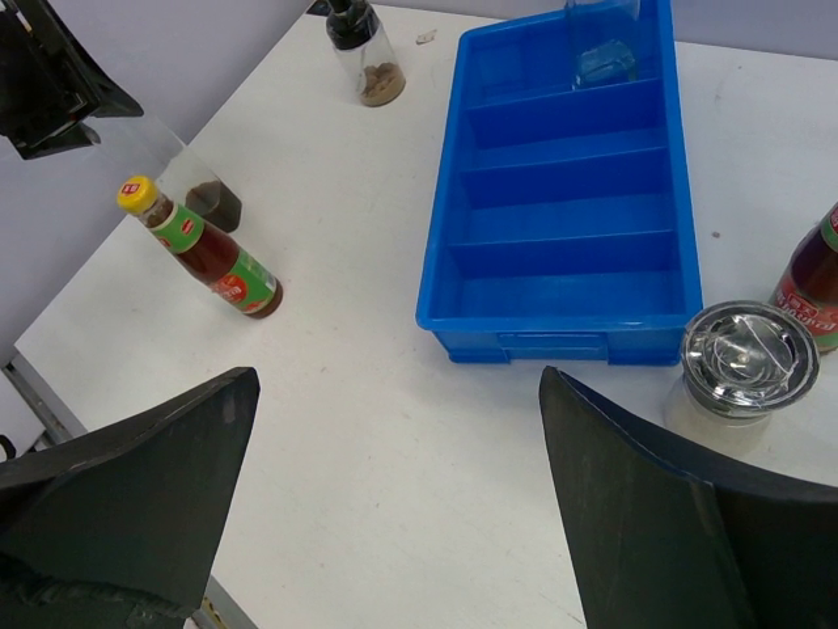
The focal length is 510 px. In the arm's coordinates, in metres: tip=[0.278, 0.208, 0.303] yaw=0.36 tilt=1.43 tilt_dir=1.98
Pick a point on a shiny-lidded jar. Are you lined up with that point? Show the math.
Shiny-lidded jar: at (749, 357)
Spot straight below the gripper: (535, 529)
Offset right in the image ≈ 0.135 m
Offset up in the image ≈ 0.059 m
Image right, in the arm's axes = (cos(yaw), sin(yaw)) = (cos(0.36), sin(0.36)) = (0.936, 0.352)
Image up, in the arm's axes = (-sin(yaw), cos(yaw)) = (-0.352, 0.936)
Move = offset right × image right + offset up × image up = 0.135 × (0.936, 0.352) + 0.059 × (-0.352, 0.936) = (0.106, 0.103) m
Target = tip + move = (0.278, 0.208) + (0.106, 0.103) = (0.384, 0.311) m
Length of the move = √(0.106² + 0.103²) = 0.148 m
Lined up (within 0.02 m)? 0.148 ≥ 0.02, so no
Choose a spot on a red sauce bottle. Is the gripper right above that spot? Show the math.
Red sauce bottle: at (202, 248)
Spot straight below the gripper: (535, 529)
Offset right in the image ≈ -0.259 m
Offset up in the image ≈ 0.232 m
Image right, in the arm's axes = (cos(yaw), sin(yaw)) = (cos(0.36), sin(0.36)) = (0.936, 0.352)
Image up, in the arm's axes = (-sin(yaw), cos(yaw)) = (-0.352, 0.936)
Move = offset right × image right + offset up × image up = -0.259 × (0.936, 0.352) + 0.232 × (-0.352, 0.936) = (-0.324, 0.126) m
Target = tip + move = (0.278, 0.208) + (-0.324, 0.126) = (-0.046, 0.334) m
Length of the move = √((-0.324)² + 0.126²) = 0.348 m
Lined up (within 0.02 m)? 0.348 ≥ 0.02, so no
